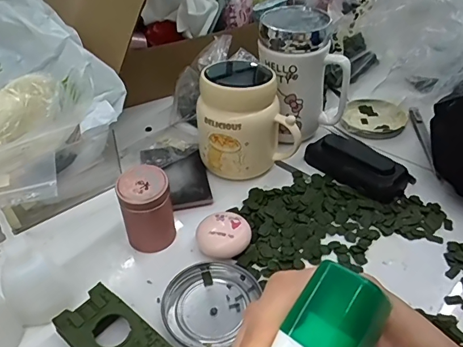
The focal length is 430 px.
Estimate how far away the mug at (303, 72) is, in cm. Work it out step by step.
Edge pixels: (282, 5), (331, 125)
Physical span ~ 14.5 cm
Apparent span = sqrt((331 - 282)**2 + (125 - 5)**2) = 130 px
Distance from the camera = focal length * physical span / apparent span = 430 * 14.5 / 130 = 48.0 cm
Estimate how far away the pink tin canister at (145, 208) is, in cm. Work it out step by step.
Edge pixels: (136, 165), (159, 251)
Physical span ~ 8.0 cm
Apparent span = sqrt((159 - 136)**2 + (251 - 165)**2) = 89 px
Distance from the camera = focal length * physical span / apparent span = 430 * 8.0 / 89 = 38.7 cm
